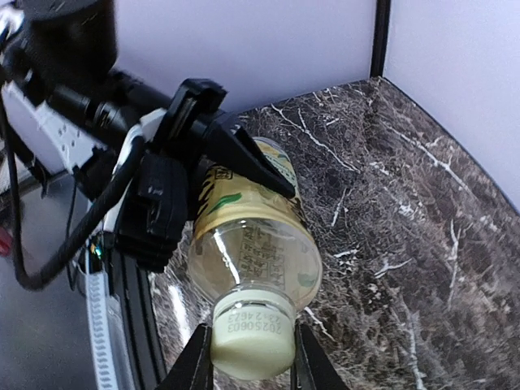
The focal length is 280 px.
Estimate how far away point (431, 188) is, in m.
0.458
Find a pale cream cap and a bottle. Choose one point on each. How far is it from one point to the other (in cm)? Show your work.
Pale cream cap: pixel (253, 335), depth ≈ 7.9 cm
Bottle: pixel (255, 260), depth ≈ 11.2 cm
Difference in the image plane ≈ 1.6 cm
Depth difference = 11.2 − 7.9 = 3.3 cm
Straight-line distance = √(difference in the image plane² + depth difference²) = √(1.6² + 3.3²) = 3.7 cm
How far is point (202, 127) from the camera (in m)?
0.161
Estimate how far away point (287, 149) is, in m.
0.566
